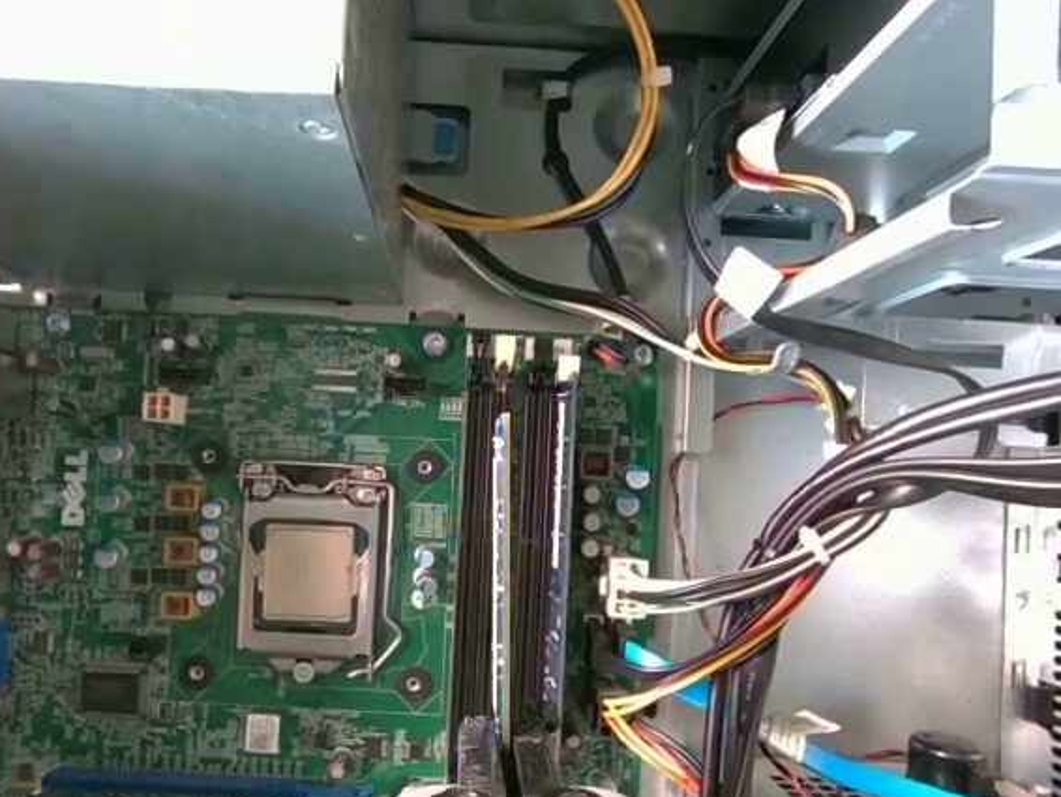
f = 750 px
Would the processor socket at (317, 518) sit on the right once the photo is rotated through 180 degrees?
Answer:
Yes.
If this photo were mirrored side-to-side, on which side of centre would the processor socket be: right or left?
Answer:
Right.
